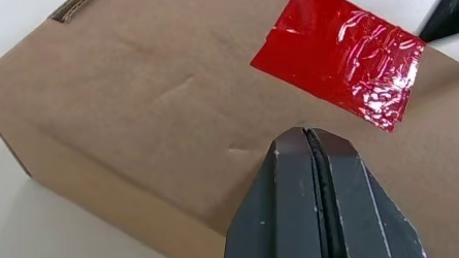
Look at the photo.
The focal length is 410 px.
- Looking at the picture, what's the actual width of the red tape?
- The physical width of the red tape comes out to 0.046 m.
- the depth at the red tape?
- Seen from the camera, the red tape lies at a depth of 0.124 m.
